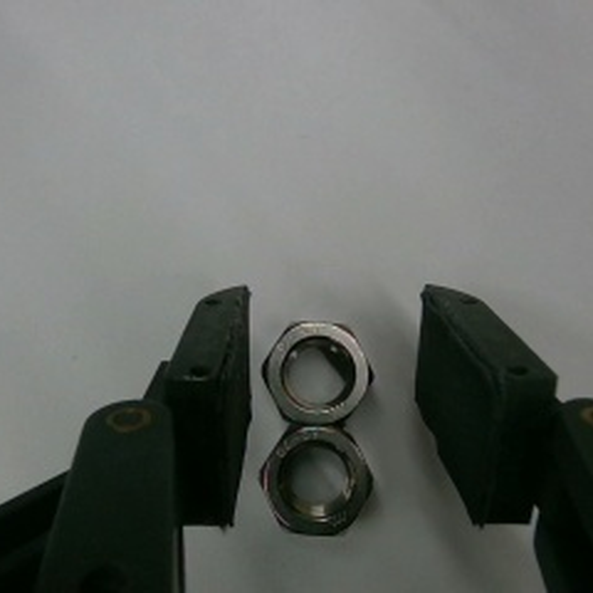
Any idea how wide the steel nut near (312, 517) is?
22 mm
